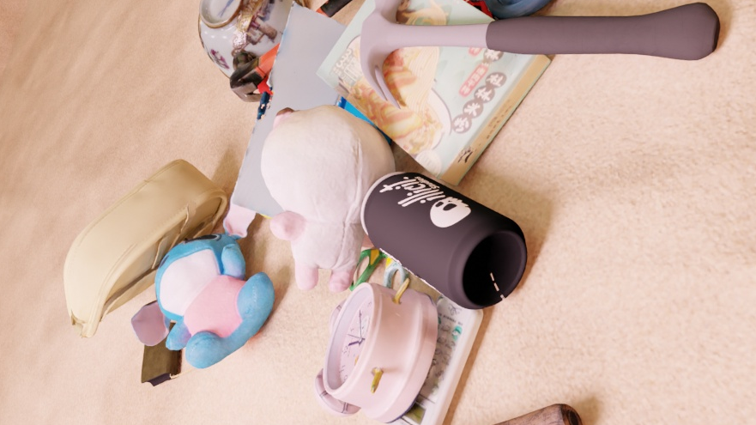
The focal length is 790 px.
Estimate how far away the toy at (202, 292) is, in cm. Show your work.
Opposite edges: (230, 233), (170, 351)
Real size ≈ 15.7 cm
Size in the image = √((230 - 170)² + (351 - 233)²) = 132 px
Depth = focal length × real size / size in the image = 790 × 15.7 / 132 = 94.0 cm
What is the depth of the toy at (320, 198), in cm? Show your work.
Opposite edges: (333, 106), (333, 292)
Real size ≈ 17.8 cm
Size in the image = 292 - 106 = 186 px
Depth = focal length × real size / size in the image = 790 × 17.8 / 186 = 75.6 cm
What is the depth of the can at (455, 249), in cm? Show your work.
Opposite edges: (365, 200), (521, 280)
Real size ≈ 15.0 cm
Size in the image = √((521 - 365)² + (280 - 200)²) = 175 px
Depth = focal length × real size / size in the image = 790 × 15.0 / 175 = 67.7 cm
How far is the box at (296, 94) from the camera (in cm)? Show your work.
Opposite edges: (325, 18), (263, 215)
Real size ≈ 22.1 cm
Size in the image = √((325 - 263)² + (215 - 18)²) = 207 px
Depth = focal length × real size / size in the image = 790 × 22.1 / 207 = 84.3 cm
